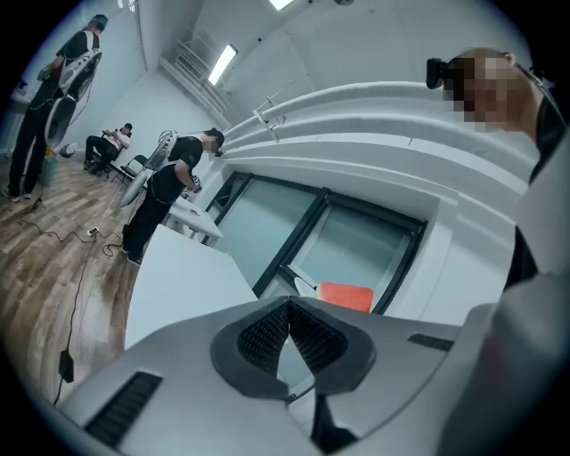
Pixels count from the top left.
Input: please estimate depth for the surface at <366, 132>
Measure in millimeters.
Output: 694 millimeters from the camera.
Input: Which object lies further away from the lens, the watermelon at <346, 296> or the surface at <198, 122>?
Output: The surface at <198, 122>.
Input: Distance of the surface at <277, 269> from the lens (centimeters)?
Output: Looks like 120.6 centimeters.
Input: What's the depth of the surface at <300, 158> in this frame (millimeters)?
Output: Around 1357 millimeters.
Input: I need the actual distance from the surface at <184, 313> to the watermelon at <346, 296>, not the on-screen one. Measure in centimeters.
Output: roughly 47.4 centimeters
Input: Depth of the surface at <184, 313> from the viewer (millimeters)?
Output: I'd estimate 325 millimeters.
